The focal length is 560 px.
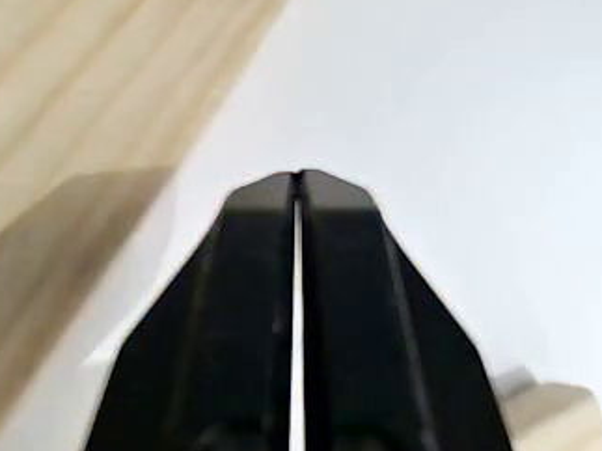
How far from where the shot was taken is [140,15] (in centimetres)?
11.4

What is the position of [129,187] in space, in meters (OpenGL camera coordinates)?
(-0.034, 0.008, -0.110)

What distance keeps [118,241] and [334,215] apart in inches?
1.90

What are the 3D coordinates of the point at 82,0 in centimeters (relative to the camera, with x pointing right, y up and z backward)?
(-4.3, 4.4, -10.6)

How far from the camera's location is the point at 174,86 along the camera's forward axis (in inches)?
4.61

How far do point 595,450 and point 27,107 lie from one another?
156mm

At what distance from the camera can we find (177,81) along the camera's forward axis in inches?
4.64

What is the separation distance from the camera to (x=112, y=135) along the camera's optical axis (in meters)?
0.107

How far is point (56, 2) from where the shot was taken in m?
0.102

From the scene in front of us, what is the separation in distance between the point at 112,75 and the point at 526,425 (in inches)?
5.00

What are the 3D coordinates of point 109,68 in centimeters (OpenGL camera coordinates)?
(-3.8, 3.1, -10.7)

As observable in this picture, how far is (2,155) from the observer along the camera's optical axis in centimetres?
9.7

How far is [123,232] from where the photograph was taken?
0.359 ft

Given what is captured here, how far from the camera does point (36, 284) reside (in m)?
0.099

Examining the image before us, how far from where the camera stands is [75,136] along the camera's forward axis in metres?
0.103
